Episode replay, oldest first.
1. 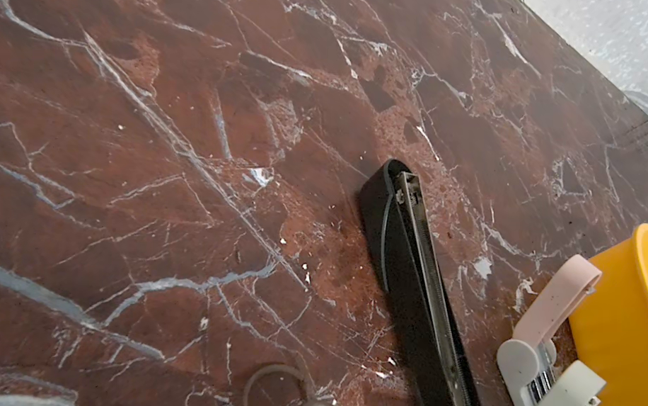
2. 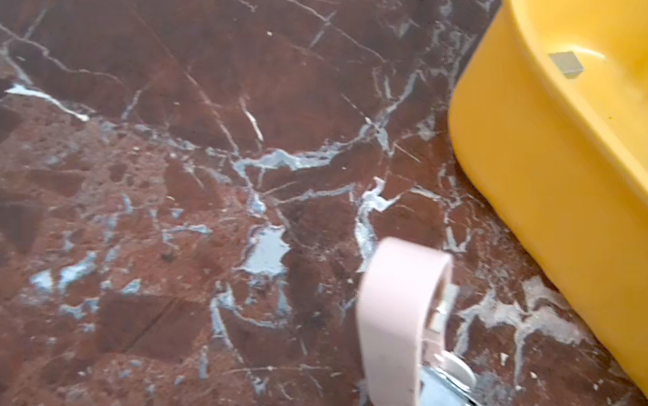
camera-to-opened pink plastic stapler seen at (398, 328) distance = 101 millimetres
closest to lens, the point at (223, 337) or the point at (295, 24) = the point at (223, 337)
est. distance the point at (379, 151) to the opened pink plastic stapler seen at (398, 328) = 119 millimetres
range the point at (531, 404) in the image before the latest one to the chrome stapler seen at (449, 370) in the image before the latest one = 93 millimetres
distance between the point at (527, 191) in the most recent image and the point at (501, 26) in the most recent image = 56 millimetres
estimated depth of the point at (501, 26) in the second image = 180 millimetres
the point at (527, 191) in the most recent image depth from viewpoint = 186 millimetres
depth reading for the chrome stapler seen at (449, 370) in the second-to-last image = 224 millimetres
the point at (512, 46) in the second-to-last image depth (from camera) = 535 millimetres
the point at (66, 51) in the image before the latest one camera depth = 207 millimetres
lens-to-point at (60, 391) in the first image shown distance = 147 millimetres
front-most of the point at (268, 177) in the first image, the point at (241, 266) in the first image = the point at (241, 266) in the first image
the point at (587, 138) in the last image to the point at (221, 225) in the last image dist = 124 millimetres
